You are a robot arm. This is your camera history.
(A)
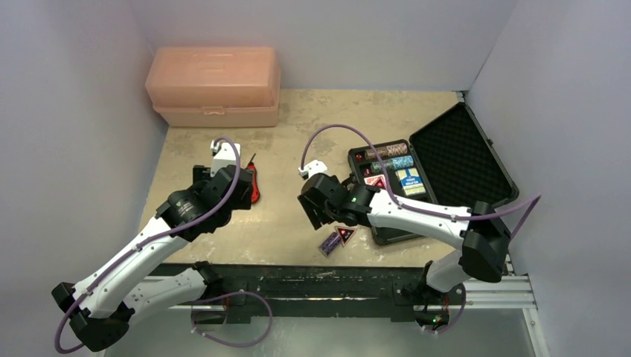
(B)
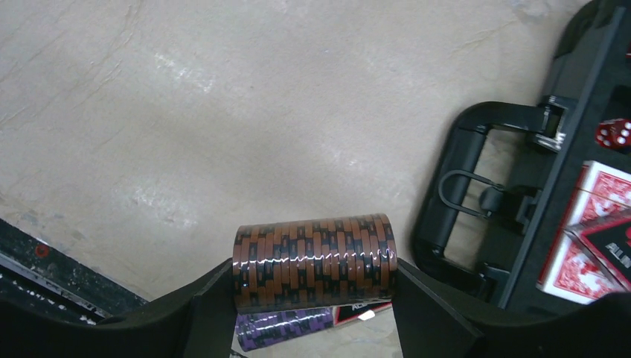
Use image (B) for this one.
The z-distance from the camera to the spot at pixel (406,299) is 11.4 centimeters.
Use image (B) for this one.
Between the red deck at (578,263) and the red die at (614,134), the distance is 9.1 centimeters.
